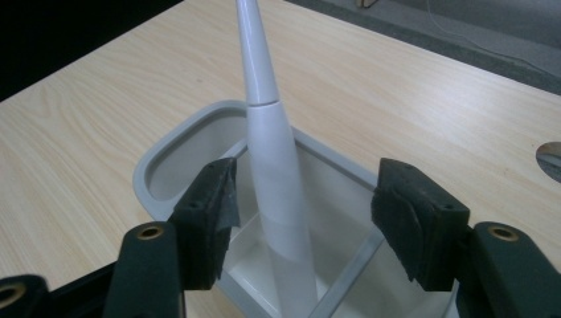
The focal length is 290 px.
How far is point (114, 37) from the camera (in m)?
0.499
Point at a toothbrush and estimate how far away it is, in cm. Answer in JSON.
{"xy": [271, 146], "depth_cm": 12.9}
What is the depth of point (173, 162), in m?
0.155
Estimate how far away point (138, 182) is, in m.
0.136
